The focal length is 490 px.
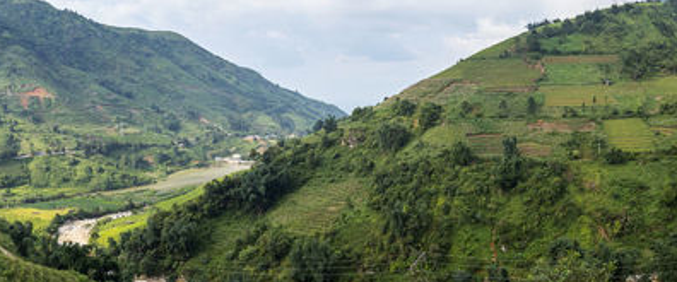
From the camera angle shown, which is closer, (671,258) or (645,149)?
(671,258)

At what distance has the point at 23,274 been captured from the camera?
48.7 m

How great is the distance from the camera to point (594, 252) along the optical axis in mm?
70470

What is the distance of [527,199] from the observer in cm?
8188

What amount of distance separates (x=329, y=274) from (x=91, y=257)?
36.1 m

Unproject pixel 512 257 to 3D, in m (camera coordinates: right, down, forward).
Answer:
(24.24, 16.45, 76.28)

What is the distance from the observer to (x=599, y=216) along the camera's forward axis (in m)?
75.8

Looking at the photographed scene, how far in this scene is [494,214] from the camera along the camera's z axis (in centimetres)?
8198

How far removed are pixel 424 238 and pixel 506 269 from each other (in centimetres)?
1317

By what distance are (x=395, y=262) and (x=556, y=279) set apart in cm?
5003

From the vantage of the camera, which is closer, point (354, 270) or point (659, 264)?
point (659, 264)

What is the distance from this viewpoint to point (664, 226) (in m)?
72.3

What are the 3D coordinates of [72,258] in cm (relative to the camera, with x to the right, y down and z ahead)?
(-3730, 1641, 6577)

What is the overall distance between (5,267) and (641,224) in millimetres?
78854

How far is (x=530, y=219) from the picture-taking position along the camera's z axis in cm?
7908

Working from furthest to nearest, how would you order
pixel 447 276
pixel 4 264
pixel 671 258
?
pixel 447 276 > pixel 671 258 > pixel 4 264

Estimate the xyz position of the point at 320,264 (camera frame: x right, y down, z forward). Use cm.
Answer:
(-342, 1908, 7907)

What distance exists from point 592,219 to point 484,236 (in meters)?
14.6

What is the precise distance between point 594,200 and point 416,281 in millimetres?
28493

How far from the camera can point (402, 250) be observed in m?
81.4

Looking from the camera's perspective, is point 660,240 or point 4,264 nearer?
point 4,264

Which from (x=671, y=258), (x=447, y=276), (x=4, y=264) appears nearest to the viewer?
(x=4, y=264)

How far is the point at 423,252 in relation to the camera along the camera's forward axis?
7934 cm
